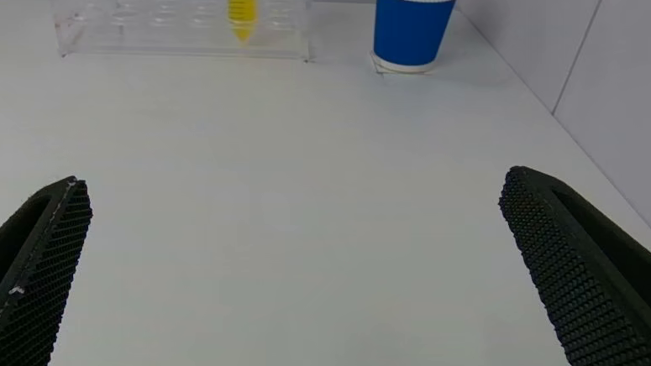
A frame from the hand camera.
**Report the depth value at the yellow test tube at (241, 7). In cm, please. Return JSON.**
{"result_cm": 50.0}

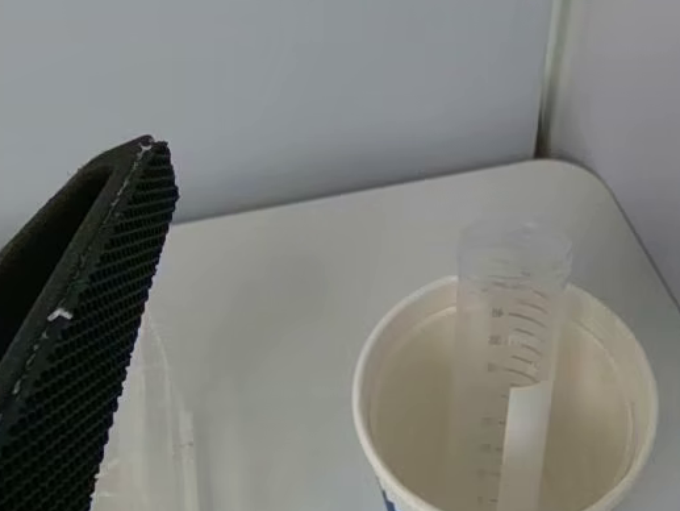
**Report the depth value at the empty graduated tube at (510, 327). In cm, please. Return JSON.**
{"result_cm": 23.4}

